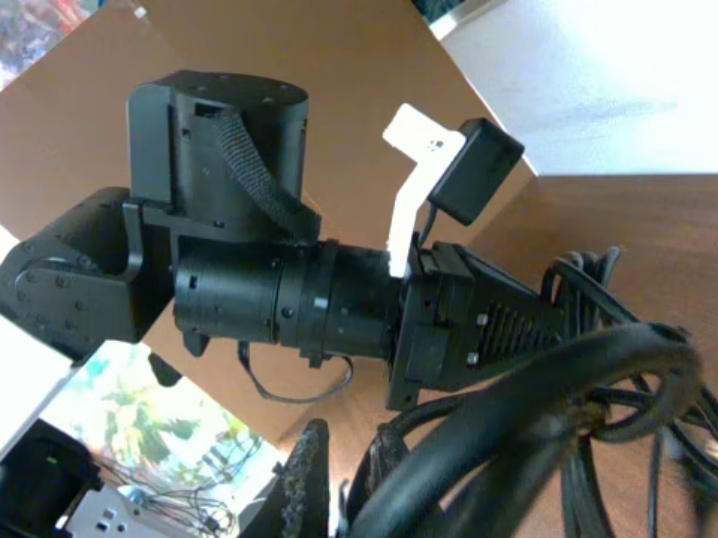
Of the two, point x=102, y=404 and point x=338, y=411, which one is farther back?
point x=102, y=404
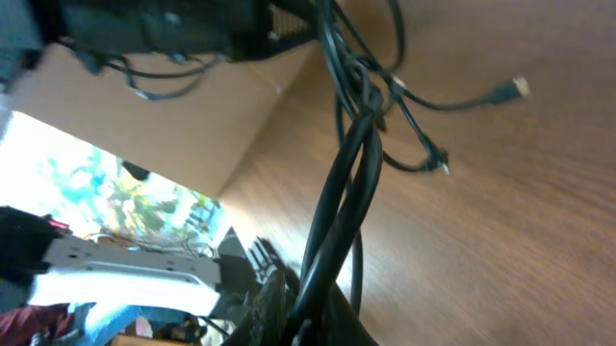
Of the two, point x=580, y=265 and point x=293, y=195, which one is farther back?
point x=293, y=195
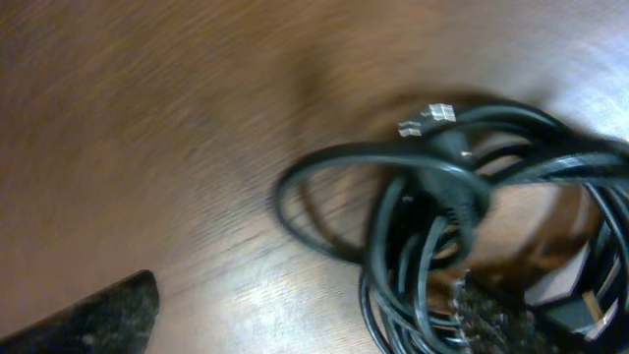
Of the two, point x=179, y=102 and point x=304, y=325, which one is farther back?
point x=304, y=325
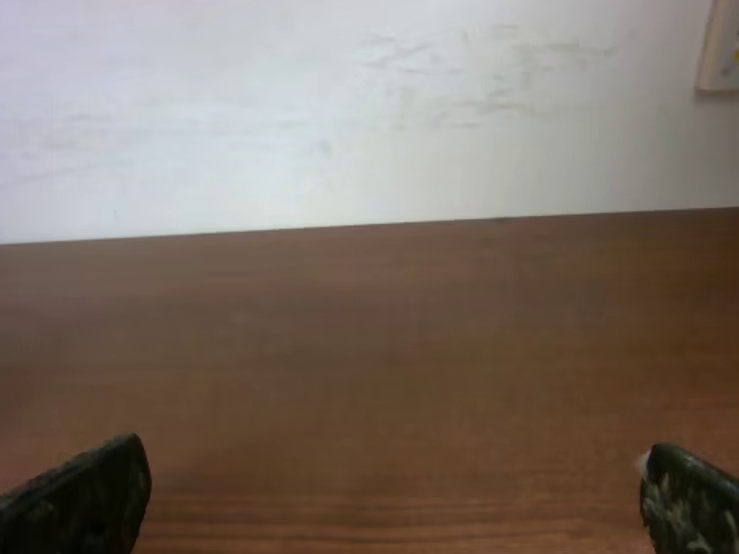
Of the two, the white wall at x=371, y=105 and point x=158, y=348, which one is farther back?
the white wall at x=371, y=105
